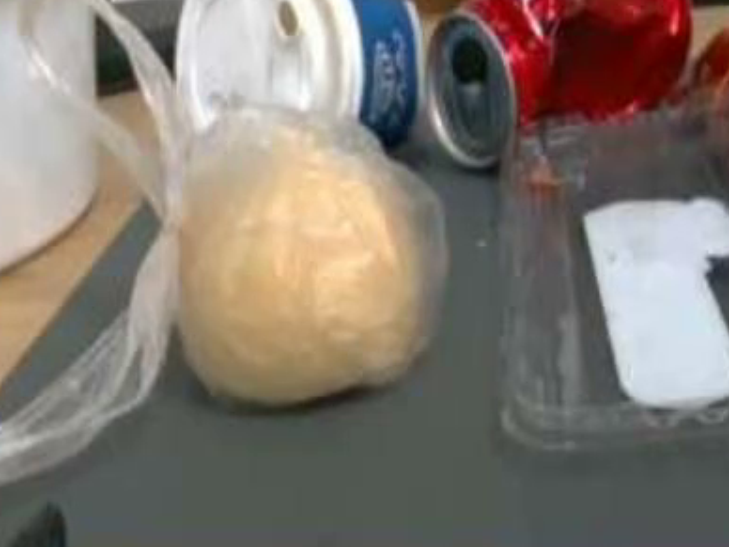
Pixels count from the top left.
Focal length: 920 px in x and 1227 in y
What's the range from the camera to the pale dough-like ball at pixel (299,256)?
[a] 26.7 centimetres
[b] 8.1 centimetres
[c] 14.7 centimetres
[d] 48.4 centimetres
a
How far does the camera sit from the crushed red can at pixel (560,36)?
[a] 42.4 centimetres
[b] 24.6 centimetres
a
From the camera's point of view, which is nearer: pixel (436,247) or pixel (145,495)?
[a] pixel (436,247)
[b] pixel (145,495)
b
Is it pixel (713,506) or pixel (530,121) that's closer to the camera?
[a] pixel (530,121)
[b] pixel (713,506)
b
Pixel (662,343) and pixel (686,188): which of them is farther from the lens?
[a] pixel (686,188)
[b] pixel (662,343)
a
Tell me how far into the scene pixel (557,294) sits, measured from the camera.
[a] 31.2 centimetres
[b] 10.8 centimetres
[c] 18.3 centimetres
a
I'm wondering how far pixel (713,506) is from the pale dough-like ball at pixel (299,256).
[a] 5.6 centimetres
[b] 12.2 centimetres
b
